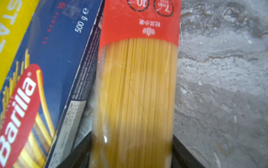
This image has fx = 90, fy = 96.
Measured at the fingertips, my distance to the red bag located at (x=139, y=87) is 2.1 in.
